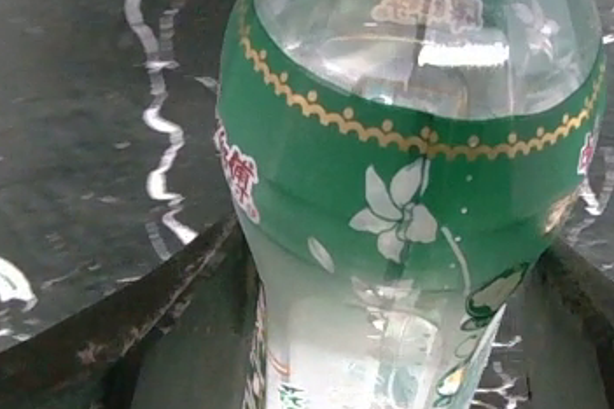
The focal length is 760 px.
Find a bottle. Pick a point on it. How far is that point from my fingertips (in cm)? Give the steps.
Where the fingertips would meet: pixel (387, 228), depth ≈ 14.9 cm
Bottle: pixel (413, 69), depth ≈ 9.4 cm
Ahead = object depth − fingertip depth = 9.4 − 14.9 = -5.5 cm
Right of the fingertips ≈ 0.4 cm
Down from the fingertips ≈ -2.7 cm
Distance = √(ahead² + right² + down²) = √((-5.5)² + 0.4² + (-2.7)²) = 6.1 cm
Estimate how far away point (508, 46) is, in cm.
9.5
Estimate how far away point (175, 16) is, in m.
0.152
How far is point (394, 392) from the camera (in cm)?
12.8
